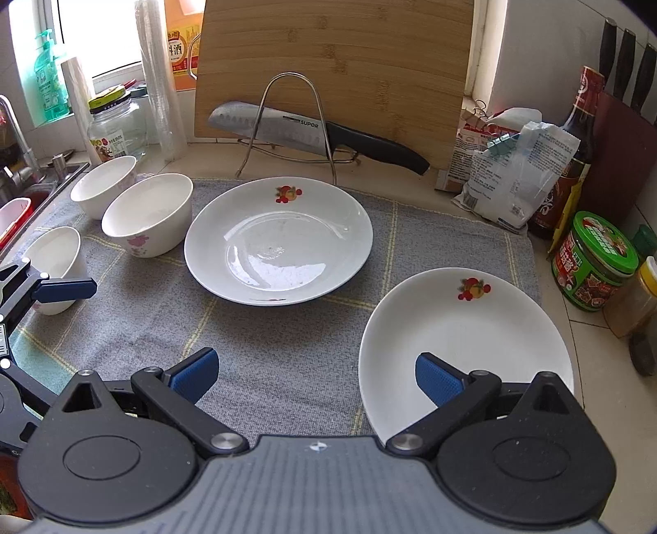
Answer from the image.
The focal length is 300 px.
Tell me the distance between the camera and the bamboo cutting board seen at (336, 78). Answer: 309 mm.
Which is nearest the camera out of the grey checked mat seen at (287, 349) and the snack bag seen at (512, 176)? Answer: The grey checked mat.
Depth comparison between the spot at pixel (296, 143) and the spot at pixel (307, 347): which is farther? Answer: The spot at pixel (296, 143).
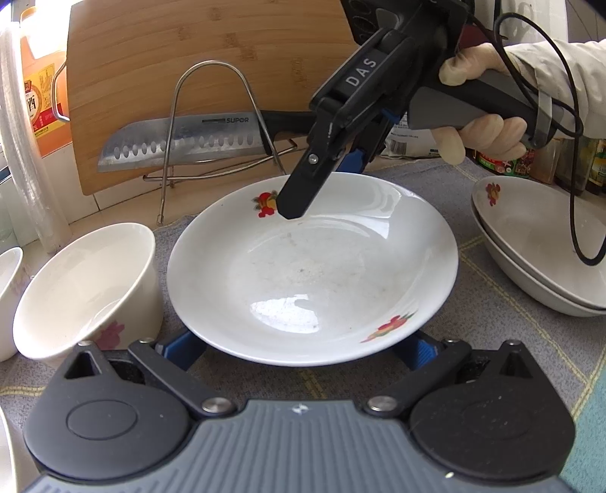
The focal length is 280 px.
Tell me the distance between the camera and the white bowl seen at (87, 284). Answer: 160 mm.
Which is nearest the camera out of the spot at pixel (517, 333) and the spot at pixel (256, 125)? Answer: The spot at pixel (517, 333).
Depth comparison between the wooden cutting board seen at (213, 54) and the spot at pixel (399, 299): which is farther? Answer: The wooden cutting board seen at (213, 54).
